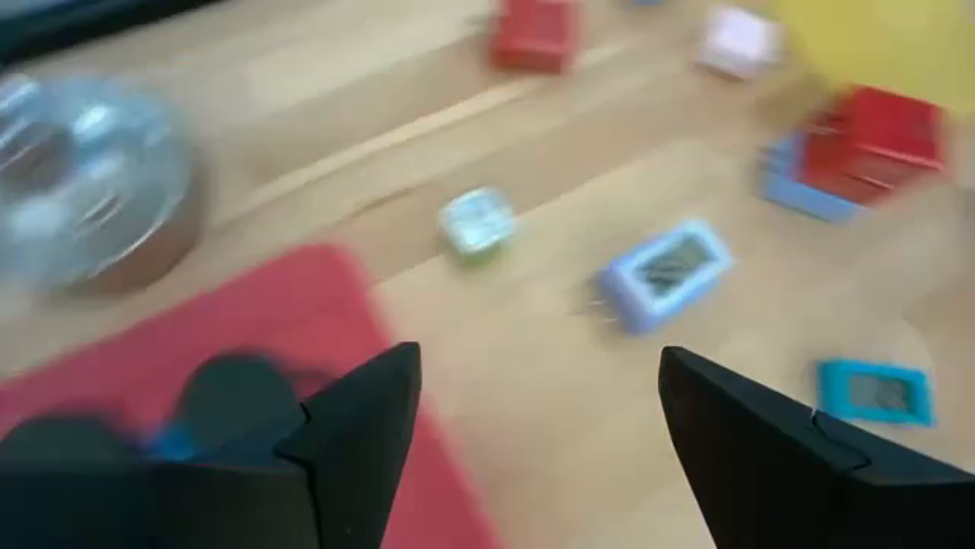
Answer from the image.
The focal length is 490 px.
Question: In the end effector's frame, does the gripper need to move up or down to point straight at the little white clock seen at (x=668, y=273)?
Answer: Down

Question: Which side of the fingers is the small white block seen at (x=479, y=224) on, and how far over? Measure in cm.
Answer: 1.8 cm left

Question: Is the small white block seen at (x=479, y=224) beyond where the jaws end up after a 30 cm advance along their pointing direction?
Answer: No

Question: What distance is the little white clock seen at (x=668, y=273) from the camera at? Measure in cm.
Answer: 28.9 cm

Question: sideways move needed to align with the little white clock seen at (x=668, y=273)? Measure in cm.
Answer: 9.3 cm right

